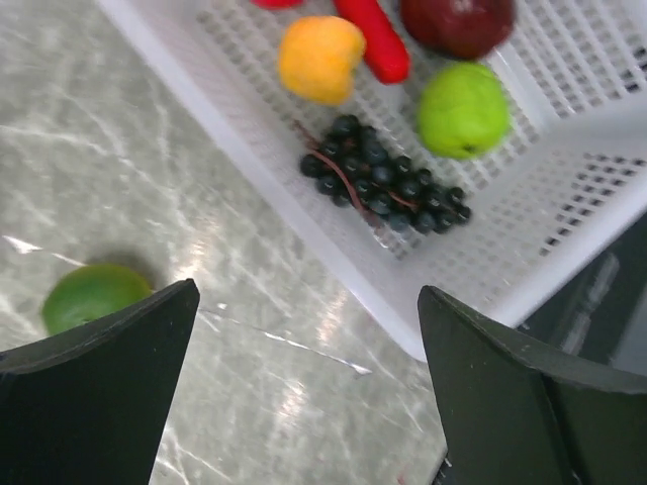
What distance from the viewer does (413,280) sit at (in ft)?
1.067

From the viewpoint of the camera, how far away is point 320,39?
26.1 centimetres

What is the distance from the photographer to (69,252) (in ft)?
1.031

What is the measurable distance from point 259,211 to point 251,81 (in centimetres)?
10.4

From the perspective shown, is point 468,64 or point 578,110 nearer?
point 468,64

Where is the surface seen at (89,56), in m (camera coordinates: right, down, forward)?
(-0.177, -0.144, 0.297)

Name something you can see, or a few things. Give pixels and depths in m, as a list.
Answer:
- grapes (384, 186): 0.302 m

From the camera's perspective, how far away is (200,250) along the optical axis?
32.8 cm

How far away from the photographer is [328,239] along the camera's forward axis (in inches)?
9.24

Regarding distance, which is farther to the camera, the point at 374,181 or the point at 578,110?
the point at 578,110

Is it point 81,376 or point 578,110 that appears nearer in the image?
point 81,376

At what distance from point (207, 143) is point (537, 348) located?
28.8 cm

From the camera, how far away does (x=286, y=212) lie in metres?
0.228

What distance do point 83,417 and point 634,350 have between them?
1.607 ft

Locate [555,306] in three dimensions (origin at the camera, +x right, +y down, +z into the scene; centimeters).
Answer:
(22.5, 5.9, 37.8)

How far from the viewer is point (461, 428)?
10.5cm

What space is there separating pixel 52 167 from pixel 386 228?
0.895 ft

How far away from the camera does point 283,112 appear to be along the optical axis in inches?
12.53
